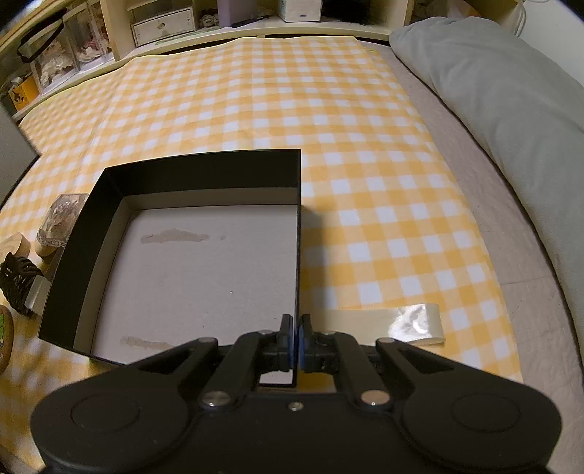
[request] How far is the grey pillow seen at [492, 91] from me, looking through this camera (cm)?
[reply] 27.6 centimeters
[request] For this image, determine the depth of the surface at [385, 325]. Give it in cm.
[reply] 20.7 centimeters
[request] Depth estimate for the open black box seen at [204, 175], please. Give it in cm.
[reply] 23.2 centimeters
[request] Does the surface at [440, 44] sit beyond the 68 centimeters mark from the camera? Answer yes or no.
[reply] No
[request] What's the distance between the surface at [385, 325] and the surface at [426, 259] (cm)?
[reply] 8.0 centimeters
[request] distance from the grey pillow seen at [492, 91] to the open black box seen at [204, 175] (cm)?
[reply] 42.0 centimeters
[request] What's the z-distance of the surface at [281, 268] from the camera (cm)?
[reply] 23.1 centimeters
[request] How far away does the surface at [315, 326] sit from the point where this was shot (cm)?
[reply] 20.7 centimeters
